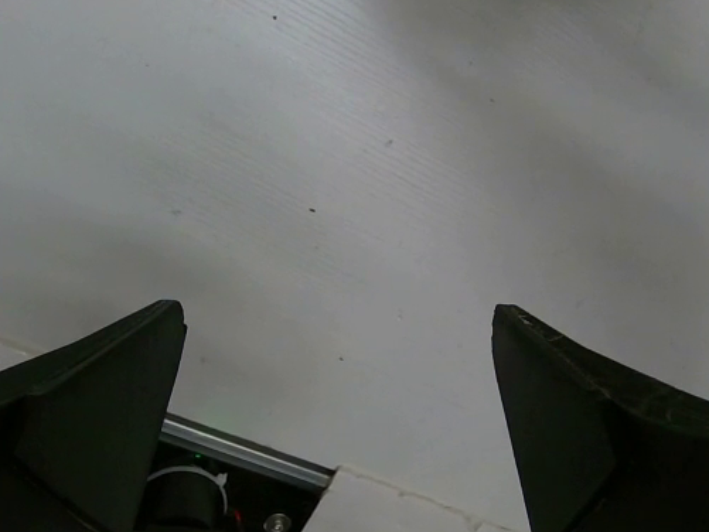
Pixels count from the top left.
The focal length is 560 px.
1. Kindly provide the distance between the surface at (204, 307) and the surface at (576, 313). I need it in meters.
about 0.279m
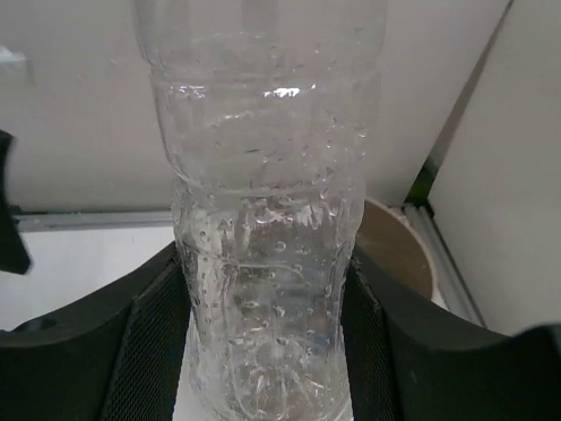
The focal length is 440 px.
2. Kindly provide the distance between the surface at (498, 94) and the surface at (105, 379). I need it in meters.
about 0.654m
